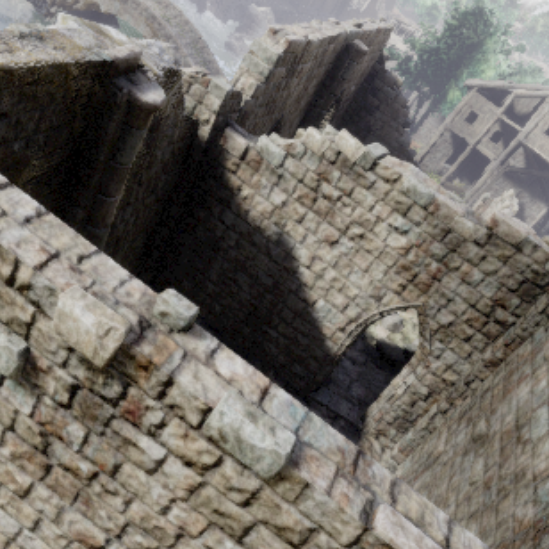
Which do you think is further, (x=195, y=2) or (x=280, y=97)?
(x=195, y=2)

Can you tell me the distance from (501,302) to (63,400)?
1085 cm

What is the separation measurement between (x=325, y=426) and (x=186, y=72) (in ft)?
35.4

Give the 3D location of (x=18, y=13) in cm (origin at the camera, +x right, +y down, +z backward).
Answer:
(-1631, -1626, -3885)

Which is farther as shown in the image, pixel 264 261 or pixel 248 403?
pixel 264 261

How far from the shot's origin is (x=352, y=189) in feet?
44.4

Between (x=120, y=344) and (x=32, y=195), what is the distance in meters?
5.30

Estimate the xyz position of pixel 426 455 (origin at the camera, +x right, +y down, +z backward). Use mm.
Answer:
(3843, 4605, -13924)

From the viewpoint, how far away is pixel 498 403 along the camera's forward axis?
11935 millimetres

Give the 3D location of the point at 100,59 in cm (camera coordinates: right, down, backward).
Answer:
(-247, -297, -858)

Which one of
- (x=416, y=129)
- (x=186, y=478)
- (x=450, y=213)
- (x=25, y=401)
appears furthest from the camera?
(x=416, y=129)

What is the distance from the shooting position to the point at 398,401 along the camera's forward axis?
15.1 metres

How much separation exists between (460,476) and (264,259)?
23.4 ft

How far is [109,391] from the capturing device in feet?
15.8

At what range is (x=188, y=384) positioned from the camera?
4.54 metres

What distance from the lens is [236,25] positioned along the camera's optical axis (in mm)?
72600

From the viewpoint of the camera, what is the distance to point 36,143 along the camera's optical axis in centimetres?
844

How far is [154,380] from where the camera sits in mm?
4598

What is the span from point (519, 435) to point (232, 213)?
8.53 m

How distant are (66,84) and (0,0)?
36.6m

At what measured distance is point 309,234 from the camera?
1433cm

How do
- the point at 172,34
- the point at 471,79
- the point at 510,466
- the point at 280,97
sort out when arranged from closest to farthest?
the point at 510,466
the point at 280,97
the point at 172,34
the point at 471,79

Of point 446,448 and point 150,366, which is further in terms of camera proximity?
point 446,448
